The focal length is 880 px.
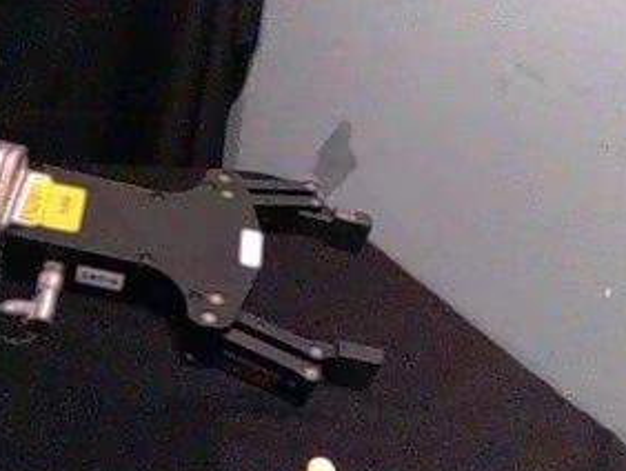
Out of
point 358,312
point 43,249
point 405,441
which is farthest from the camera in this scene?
point 358,312

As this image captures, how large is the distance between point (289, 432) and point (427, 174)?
0.972 feet

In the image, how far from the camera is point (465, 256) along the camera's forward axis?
0.659 m

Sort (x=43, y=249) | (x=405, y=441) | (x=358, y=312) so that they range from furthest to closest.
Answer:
(x=358, y=312)
(x=405, y=441)
(x=43, y=249)

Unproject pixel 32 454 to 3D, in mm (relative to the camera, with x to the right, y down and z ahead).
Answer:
(-132, 103, 403)

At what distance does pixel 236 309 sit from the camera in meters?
0.317

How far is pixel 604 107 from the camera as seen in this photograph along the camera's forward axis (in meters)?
0.545

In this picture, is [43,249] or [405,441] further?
[405,441]

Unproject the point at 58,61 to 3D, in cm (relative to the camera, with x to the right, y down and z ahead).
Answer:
(-27.2, -18.6, 92.3)

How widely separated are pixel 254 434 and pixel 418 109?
342 millimetres

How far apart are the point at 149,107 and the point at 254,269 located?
26.72 inches

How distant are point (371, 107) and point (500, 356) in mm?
264

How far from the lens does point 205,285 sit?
32.3 cm

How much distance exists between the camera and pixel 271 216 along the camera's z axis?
376mm

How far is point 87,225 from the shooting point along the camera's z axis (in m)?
0.328

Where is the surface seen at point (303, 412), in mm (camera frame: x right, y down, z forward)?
(-6, 99, 488)

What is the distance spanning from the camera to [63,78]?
0.934 metres

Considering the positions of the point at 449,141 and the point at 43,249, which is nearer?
the point at 43,249

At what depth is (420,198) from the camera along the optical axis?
70.4cm

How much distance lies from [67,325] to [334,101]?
0.386 metres

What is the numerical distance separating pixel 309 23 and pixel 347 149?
0.142 metres

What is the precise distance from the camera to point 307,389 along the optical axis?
31.5cm
